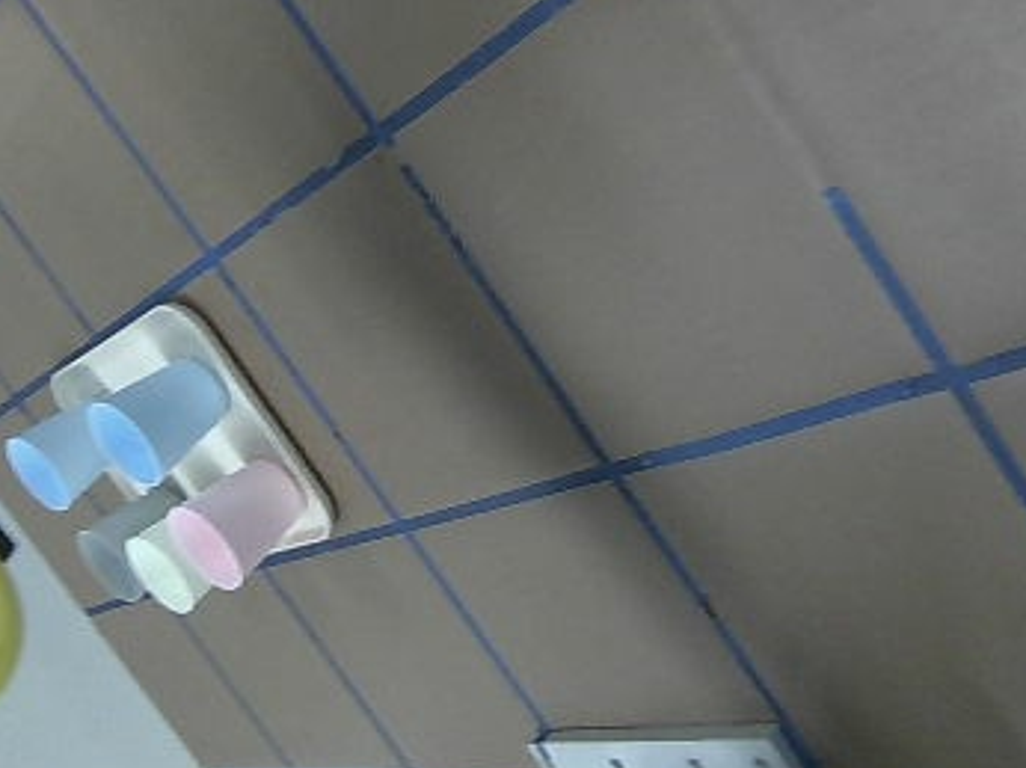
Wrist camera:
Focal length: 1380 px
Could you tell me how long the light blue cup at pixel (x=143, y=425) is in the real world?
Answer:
4.0 inches
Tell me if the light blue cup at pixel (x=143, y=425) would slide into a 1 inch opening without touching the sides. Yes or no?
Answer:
no
